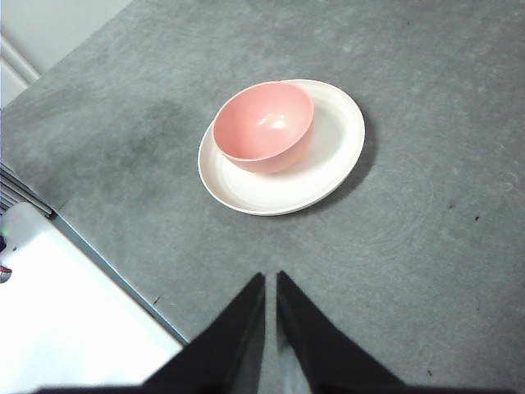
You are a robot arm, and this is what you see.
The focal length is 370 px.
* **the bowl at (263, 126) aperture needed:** 116 mm
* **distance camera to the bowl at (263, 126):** 461 mm
